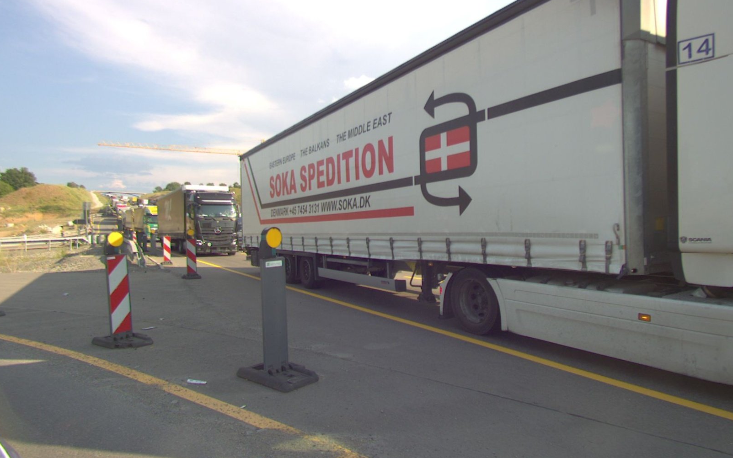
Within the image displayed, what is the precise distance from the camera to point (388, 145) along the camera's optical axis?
7653 millimetres

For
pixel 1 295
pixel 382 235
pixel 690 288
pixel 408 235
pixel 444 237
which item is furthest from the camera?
pixel 1 295

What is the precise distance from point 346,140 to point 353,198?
1.17 metres

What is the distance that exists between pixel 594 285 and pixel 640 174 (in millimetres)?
1213

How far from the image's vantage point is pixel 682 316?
3896 millimetres

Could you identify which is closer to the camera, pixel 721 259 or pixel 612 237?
pixel 721 259

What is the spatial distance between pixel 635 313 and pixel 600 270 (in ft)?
1.63

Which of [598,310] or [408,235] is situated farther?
[408,235]

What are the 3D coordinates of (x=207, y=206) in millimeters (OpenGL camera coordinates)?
(-8866, 1192, -25403)

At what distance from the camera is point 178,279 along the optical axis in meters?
14.6

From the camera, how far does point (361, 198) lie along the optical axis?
333 inches

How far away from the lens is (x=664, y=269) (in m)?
4.09

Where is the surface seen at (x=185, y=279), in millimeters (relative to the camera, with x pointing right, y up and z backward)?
(-5447, -1495, -13752)

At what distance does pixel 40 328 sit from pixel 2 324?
101 centimetres

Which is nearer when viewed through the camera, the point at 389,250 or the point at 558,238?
the point at 558,238

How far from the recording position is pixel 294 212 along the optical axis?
1144cm

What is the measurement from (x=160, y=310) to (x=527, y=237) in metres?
7.19

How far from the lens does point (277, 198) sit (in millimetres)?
12520

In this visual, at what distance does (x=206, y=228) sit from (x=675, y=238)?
23.7 meters

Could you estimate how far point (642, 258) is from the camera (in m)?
4.63

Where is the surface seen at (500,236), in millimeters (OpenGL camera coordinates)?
(1653, -95, -5613)

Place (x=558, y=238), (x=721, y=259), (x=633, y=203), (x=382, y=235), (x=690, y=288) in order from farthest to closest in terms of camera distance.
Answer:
(x=382, y=235) > (x=558, y=238) > (x=633, y=203) > (x=690, y=288) > (x=721, y=259)

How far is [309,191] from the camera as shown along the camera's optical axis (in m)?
10.6
